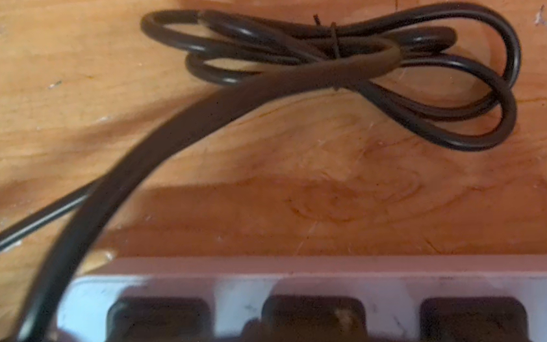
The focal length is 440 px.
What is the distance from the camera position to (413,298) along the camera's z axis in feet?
0.409

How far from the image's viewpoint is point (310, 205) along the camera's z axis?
0.153m

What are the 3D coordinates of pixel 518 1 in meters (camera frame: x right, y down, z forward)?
(0.087, -0.056, 0.142)

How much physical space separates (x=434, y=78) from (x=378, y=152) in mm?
31

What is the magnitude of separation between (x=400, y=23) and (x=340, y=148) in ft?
0.148

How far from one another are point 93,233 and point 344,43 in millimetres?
90

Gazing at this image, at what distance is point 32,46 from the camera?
162 millimetres

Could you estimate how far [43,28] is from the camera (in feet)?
0.528

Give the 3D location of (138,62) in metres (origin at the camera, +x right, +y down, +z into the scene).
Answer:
(-0.048, -0.037, 0.157)

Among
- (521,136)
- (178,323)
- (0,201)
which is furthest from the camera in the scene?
(0,201)

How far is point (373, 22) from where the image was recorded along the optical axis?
0.466 feet

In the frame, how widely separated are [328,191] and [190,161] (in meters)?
0.049

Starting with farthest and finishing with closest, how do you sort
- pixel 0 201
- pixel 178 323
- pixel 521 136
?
pixel 0 201
pixel 521 136
pixel 178 323

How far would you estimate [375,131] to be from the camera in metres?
0.149

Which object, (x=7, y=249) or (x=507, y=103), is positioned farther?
(x=7, y=249)

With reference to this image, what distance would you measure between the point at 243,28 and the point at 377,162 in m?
0.062

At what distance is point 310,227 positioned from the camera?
0.153 meters

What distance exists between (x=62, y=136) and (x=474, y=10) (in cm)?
15.1

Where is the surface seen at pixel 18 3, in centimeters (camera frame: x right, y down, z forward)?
(-9.4, -5.8, 16.2)

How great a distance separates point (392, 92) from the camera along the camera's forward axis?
0.471 ft

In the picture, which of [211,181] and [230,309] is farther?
[211,181]

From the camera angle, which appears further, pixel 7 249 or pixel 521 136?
pixel 7 249

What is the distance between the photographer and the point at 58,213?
0.518 feet
